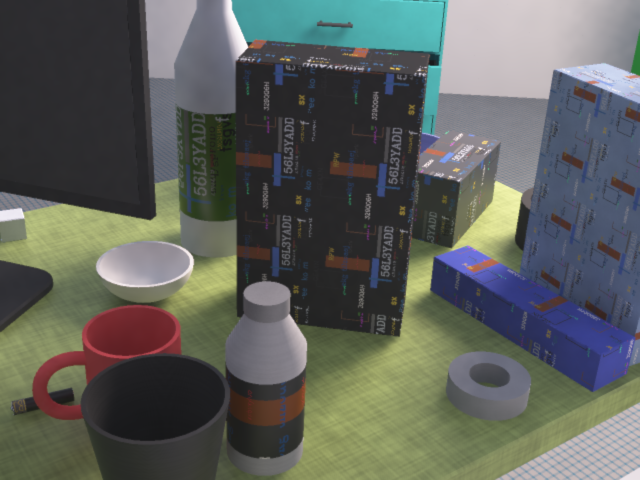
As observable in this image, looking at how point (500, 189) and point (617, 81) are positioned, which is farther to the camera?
point (500, 189)

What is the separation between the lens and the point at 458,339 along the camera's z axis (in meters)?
0.751

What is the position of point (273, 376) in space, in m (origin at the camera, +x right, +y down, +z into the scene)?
(-0.030, 0.087, 0.554)

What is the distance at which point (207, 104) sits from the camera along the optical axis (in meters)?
0.792

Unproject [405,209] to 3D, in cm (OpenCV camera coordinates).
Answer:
(6.9, -2.4, 69.5)

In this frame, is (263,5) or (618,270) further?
(263,5)

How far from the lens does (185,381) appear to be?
56.4 cm

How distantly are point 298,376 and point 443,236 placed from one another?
37.4cm

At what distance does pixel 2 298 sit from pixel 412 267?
1.266 ft

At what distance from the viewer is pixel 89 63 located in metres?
0.596

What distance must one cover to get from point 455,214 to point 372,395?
0.894ft

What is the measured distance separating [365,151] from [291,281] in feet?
0.449

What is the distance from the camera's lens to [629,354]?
703mm

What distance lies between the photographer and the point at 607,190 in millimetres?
706

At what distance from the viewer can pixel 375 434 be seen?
2.082 feet

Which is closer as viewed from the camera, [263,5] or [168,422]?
[168,422]

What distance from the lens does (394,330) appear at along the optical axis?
29.43 inches
